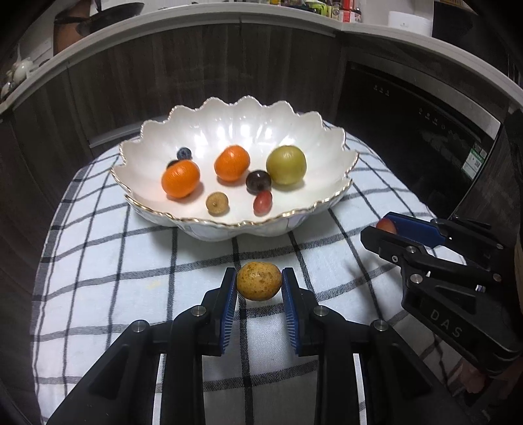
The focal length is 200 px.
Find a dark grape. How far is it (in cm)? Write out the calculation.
Location: (258, 180)
Edges: (246, 186), (270, 177)
Apparent span = sqrt((270 - 246)**2 + (186 - 177)**2) = 26 px
Actual span ~ 2.9 cm
Depth = focal length * actual span / apparent span = 200 * 2.9 / 26 = 22.3 cm
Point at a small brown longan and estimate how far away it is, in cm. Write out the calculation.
Location: (217, 203)
Edges: (213, 192), (221, 215)
Apparent span = sqrt((221 - 213)**2 + (215 - 192)**2) = 24 px
Actual span ~ 2.5 cm
Depth = focal length * actual span / apparent span = 200 * 2.5 / 24 = 20.8 cm
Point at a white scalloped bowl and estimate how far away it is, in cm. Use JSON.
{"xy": [183, 120], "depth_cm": 27.7}
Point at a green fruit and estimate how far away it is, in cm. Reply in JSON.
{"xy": [286, 165], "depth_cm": 21.2}
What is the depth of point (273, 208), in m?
0.217
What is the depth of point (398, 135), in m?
0.461
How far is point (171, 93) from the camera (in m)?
0.513
